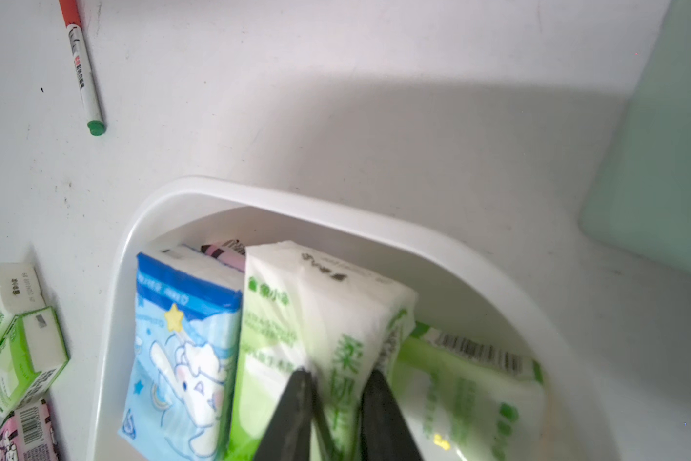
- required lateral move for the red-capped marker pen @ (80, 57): Left
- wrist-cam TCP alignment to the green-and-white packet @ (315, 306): 4 millimetres left, then 26 millimetres up
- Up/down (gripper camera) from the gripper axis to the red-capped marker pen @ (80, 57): Up
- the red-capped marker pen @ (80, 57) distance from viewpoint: 261 millimetres
